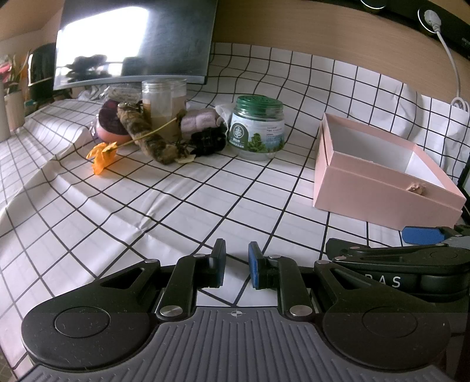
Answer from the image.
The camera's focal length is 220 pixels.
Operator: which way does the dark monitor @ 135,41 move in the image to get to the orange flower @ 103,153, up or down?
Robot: down
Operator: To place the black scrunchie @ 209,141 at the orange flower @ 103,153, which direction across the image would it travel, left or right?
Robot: left
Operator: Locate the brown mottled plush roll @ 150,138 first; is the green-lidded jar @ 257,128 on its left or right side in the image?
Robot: right
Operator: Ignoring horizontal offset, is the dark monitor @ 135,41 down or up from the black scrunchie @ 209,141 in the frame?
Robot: up
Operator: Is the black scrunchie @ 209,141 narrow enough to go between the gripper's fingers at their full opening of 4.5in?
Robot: yes
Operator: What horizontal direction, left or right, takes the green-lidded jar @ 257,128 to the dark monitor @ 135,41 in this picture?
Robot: left
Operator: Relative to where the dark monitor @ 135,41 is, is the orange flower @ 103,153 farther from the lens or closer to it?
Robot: closer
